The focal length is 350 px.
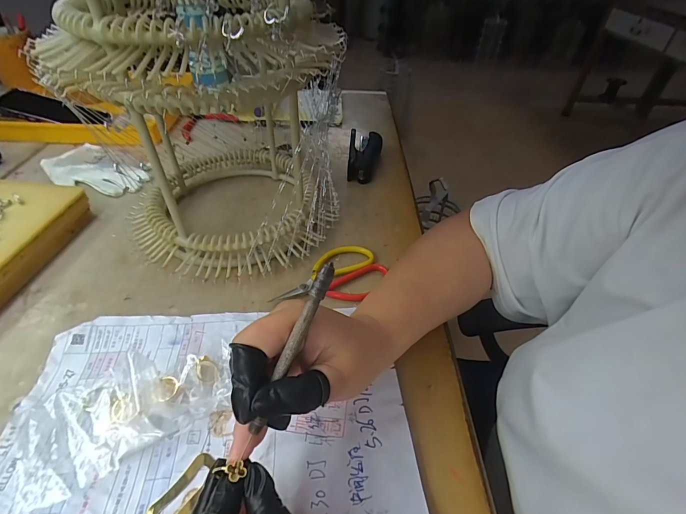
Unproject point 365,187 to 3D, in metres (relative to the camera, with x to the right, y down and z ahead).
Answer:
(0.033, -0.102, 0.519)

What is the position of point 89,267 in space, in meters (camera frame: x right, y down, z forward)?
(-0.276, 0.012, 0.386)

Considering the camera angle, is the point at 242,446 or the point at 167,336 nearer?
the point at 242,446

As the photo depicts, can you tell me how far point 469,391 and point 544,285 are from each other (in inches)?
11.37

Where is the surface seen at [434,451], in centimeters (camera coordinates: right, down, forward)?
(6.8, 14.4, 26.2)

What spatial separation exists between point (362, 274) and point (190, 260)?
0.192 meters

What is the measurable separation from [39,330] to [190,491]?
0.716ft

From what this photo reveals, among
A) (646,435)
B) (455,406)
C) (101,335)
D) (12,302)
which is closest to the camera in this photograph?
(646,435)

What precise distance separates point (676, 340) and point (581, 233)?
0.098 meters

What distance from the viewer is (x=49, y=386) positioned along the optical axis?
289 mm

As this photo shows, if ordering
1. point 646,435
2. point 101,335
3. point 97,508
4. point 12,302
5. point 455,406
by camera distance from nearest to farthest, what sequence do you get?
point 646,435 < point 97,508 < point 455,406 < point 101,335 < point 12,302

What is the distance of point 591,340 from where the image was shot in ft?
0.753

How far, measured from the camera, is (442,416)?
0.281m

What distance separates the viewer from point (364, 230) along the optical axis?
447 millimetres

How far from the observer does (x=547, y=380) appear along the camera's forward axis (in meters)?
0.254

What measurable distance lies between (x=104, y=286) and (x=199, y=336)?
0.129 meters

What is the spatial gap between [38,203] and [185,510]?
1.235 feet

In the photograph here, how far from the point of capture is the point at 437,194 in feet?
3.466

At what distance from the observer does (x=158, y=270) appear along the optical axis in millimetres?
376

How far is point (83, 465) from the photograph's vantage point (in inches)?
9.15

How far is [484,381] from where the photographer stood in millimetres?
538

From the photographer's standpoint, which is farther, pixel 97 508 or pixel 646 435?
pixel 97 508

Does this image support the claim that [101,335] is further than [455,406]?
Yes
